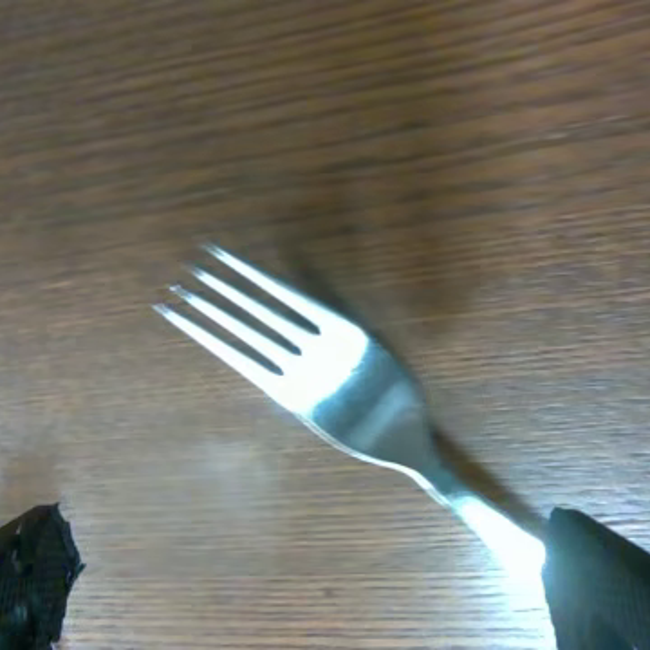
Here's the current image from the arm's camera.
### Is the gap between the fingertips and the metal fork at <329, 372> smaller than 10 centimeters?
Yes

